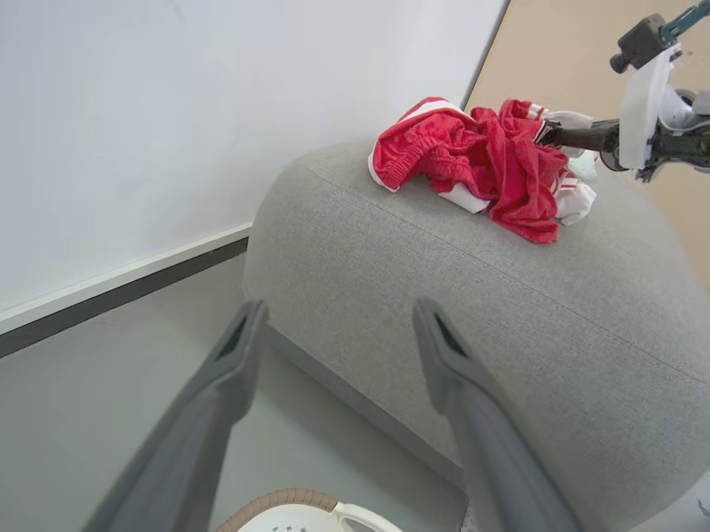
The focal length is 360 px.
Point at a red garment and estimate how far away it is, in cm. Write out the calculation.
Pixel: (476, 150)
Edges: (397, 122), (554, 180)
Size in the image = √((554 - 397)² + (180 - 122)²) = 167 px
Actual size ≈ 17.7 cm
Distance = focal length · actual size / size in the image = 360 · 17.7 / 167 = 38.2 cm
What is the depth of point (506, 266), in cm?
34.8
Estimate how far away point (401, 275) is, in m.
0.37
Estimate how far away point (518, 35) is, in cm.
133.4
